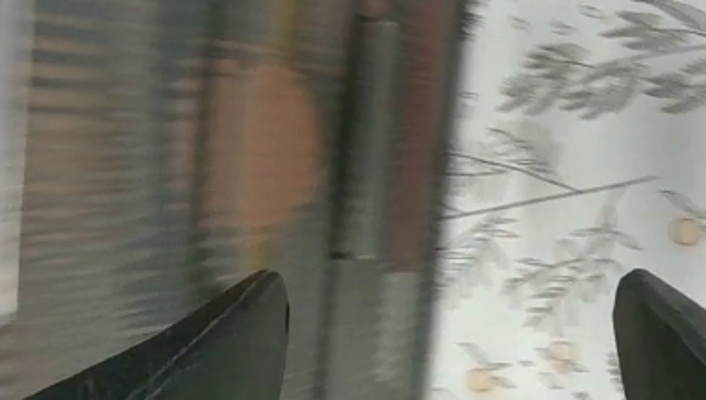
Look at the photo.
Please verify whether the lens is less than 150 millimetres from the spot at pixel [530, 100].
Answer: no
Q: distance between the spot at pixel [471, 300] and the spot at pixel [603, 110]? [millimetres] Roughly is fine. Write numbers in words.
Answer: seventy-nine millimetres
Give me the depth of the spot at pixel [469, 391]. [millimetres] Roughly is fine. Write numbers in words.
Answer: two hundred seventy-three millimetres
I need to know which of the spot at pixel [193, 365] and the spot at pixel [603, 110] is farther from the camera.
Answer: the spot at pixel [603, 110]
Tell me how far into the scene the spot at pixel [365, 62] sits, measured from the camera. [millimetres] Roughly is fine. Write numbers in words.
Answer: two hundred fifty millimetres
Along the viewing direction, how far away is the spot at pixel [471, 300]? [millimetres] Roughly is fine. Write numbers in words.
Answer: two hundred seventy-one millimetres
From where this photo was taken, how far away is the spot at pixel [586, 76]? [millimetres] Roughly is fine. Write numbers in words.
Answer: two hundred forty-one millimetres
